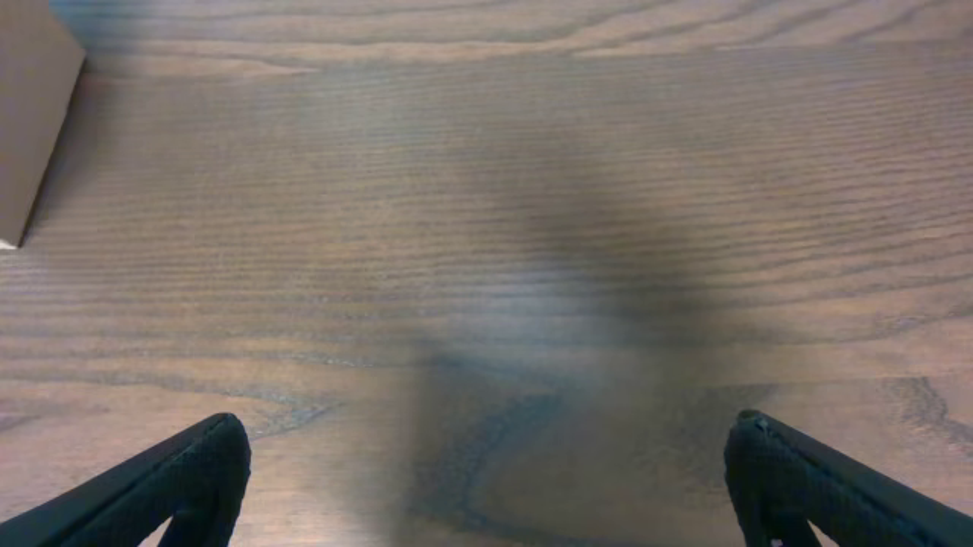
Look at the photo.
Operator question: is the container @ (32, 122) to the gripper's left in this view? Yes.
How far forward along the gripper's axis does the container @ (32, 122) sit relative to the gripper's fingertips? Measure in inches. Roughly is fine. 6 in.
